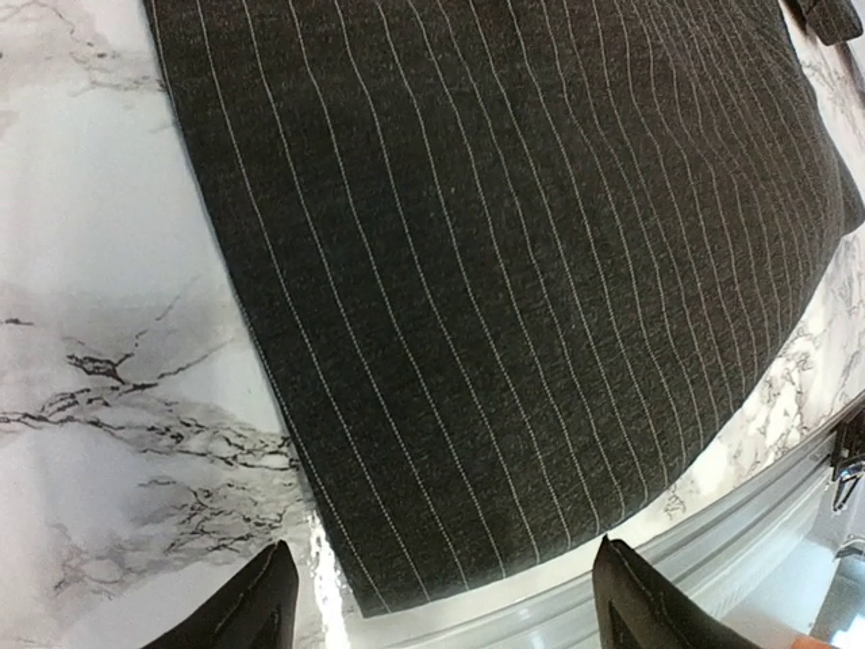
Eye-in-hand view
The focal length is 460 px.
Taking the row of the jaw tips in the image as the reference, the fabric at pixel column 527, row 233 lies above it.
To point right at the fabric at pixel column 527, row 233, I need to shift 3 centimeters to the right and 6 centimeters up.
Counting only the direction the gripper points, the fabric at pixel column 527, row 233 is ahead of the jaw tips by 7 centimeters.
